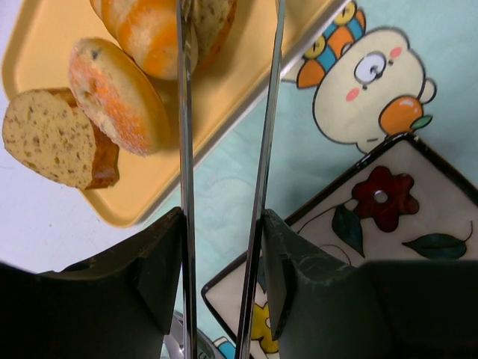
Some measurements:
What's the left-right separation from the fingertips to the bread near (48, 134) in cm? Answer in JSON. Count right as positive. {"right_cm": -16.7}
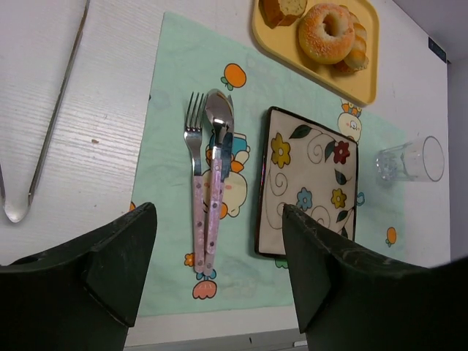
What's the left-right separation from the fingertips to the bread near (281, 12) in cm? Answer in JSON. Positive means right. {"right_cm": 8.0}
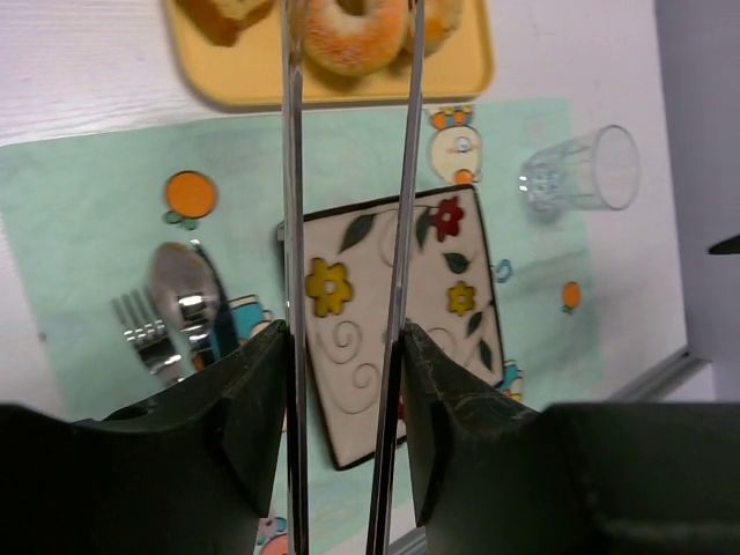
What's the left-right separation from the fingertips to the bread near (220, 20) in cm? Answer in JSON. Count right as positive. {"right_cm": -9.1}
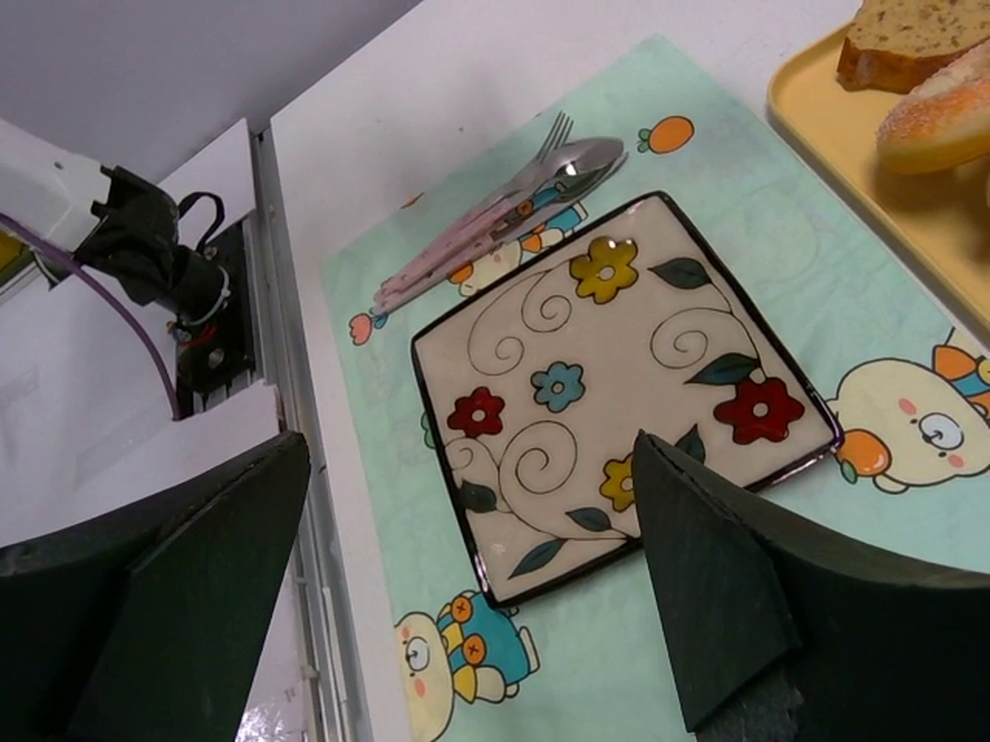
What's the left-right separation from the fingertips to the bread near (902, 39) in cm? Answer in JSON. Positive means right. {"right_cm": 24.7}
